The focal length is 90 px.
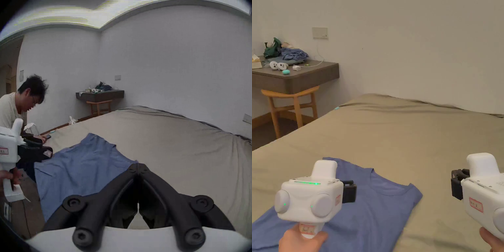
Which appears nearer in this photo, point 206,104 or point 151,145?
point 151,145

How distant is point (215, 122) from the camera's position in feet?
2.625

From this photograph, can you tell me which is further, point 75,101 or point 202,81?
point 75,101

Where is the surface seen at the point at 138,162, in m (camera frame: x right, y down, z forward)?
(0.060, 0.188, 0.454)

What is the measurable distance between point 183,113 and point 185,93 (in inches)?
10.71

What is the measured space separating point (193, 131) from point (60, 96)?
2.395 metres

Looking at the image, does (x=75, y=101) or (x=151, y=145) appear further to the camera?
(x=75, y=101)

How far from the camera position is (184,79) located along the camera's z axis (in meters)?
0.927

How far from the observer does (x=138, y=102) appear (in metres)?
1.551

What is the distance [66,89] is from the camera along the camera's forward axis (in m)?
1.731

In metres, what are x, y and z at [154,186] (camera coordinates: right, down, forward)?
(0.022, 0.050, 0.064)

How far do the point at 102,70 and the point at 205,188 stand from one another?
2473 mm

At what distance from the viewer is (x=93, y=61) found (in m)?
1.875

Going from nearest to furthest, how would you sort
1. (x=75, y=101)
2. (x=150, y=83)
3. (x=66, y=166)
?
(x=66, y=166) → (x=150, y=83) → (x=75, y=101)

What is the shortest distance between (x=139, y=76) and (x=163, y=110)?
669 millimetres

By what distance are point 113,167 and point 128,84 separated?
58.15 inches

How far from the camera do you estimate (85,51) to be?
5.377 feet

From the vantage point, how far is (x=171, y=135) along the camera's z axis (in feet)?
2.267

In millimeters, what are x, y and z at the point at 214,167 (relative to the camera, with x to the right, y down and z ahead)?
(500, 242, 333)

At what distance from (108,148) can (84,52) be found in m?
2.341

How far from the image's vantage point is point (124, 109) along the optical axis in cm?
131.2

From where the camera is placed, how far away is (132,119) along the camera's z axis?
0.995 meters

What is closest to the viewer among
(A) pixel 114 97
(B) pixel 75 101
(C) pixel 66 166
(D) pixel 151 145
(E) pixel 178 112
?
(C) pixel 66 166
